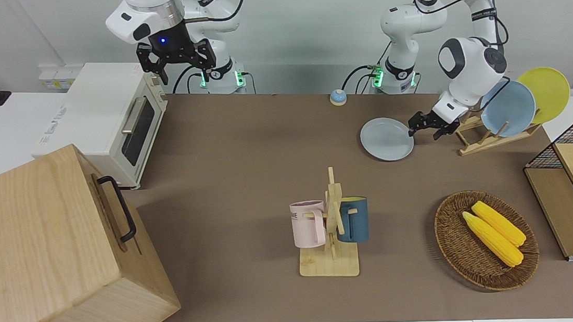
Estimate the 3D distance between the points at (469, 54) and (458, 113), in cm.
15.1
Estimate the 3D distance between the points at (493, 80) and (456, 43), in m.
0.14
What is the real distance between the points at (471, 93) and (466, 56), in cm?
9.5
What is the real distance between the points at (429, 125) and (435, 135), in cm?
9.9
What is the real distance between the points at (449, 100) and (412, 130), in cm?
17.3
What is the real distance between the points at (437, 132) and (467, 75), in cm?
27.4
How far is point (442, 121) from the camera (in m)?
0.94
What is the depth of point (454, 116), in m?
0.86
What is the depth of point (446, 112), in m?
0.86
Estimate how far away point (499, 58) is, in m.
0.78
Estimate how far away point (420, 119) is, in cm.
96.5
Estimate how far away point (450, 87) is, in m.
0.87
